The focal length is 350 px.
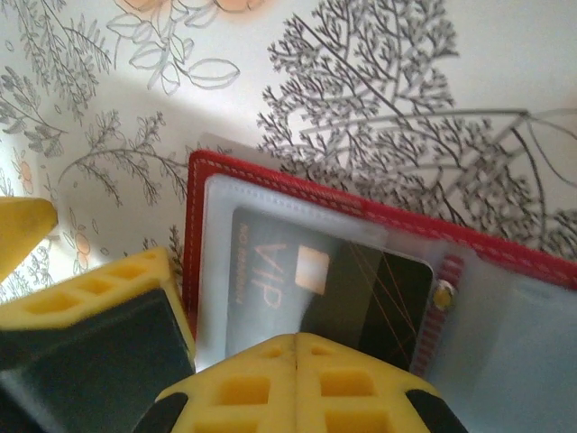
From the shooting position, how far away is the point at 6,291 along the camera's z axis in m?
0.246

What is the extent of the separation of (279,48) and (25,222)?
15.1 centimetres

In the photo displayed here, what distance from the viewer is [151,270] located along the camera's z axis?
106 millimetres

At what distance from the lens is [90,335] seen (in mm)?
74

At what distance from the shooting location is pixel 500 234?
7.3cm

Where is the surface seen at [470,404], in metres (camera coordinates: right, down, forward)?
(0.042, 0.044, 0.081)

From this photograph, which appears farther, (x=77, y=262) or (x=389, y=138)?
(x=77, y=262)

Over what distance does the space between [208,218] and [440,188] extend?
2.70 inches

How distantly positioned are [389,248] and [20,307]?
87 mm

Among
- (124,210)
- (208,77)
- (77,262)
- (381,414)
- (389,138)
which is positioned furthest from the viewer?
(77,262)

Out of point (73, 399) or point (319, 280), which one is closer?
point (73, 399)

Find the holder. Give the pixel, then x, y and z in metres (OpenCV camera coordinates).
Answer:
[315, 194], at (0.006, -0.006, 0.091)

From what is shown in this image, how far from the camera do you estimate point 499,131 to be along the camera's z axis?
0.069 m

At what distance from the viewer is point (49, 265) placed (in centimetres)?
19.8

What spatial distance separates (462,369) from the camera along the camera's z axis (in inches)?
3.17

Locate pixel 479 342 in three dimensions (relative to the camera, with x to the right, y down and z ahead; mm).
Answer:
(42, 28, 77)

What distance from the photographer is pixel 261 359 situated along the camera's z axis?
0.248 feet

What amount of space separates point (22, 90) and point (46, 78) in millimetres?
26
